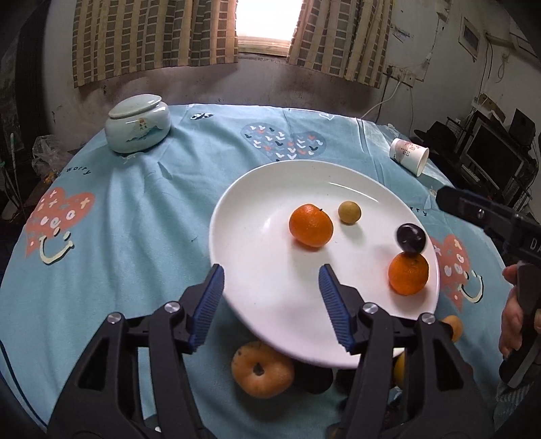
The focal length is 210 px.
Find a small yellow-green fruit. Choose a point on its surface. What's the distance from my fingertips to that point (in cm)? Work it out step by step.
Where the fingertips would meet: at (269, 268), depth ≈ 13.1 cm
Small yellow-green fruit: at (349, 212), depth ≈ 23.2 cm
Ahead = object depth − fingertip depth = 23.2 − 13.1 = 10.1 cm
Right of the fingertips ≈ 9.3 cm
Down from the fingertips ≈ -3.7 cm
Distance = √(ahead² + right² + down²) = √(10.1² + 9.3² + (-3.7)²) = 14.2 cm
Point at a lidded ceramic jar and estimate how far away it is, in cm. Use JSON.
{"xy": [137, 123], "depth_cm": 27.0}
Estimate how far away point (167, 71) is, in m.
0.710
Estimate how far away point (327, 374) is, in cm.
12.2
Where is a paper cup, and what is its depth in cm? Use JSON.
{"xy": [408, 156], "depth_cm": 36.2}
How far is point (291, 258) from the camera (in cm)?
20.0
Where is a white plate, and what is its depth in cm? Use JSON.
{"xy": [271, 304], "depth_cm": 16.2}
